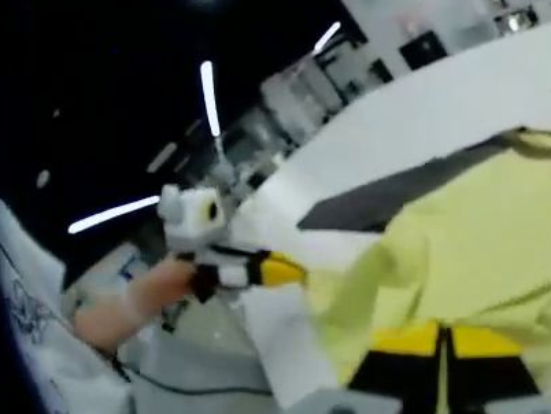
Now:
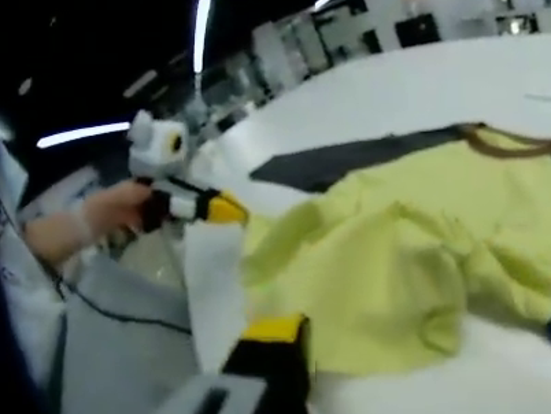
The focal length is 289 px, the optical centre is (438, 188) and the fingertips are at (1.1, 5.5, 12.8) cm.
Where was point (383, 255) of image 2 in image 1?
[465, 283]
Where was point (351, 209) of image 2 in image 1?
[419, 243]
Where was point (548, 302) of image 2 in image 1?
out of view
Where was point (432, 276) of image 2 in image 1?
[524, 292]
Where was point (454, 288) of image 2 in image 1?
[549, 298]
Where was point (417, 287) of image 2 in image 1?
[512, 305]
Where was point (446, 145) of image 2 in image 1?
[494, 158]
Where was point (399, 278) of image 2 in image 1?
[492, 302]
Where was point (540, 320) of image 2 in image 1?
out of view
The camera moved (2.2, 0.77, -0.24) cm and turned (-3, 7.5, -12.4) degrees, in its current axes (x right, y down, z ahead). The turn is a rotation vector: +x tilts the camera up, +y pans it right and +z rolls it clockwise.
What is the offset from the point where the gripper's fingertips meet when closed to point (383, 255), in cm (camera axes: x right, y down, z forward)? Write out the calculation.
Match in image 1: (465, 283)
Lens distortion: too large to triangulate
Estimated depth: about 18.9 cm
Right of the camera: about -3.7 cm
Down from the camera: about 4.6 cm
Offset = (right, down, depth) - fingertips = (-3.7, 4.6, 18.9) - (1.1, 5.5, 12.8) = (-4.8, -0.9, 6.1) cm
If I closed now, would that point be between the fingertips? no
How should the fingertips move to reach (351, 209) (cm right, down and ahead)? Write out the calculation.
Match in image 1: (419, 243)
Lens distortion: too large to triangulate
Estimated depth: about 29.1 cm
Right of the camera: about -9.0 cm
Down from the camera: about 2.2 cm
Offset = (right, down, depth) - fingertips = (-9.0, 2.2, 29.1) - (1.1, 5.5, 12.8) = (-10.1, -3.3, 16.3) cm
If I closed now, would that point be between the fingertips? no
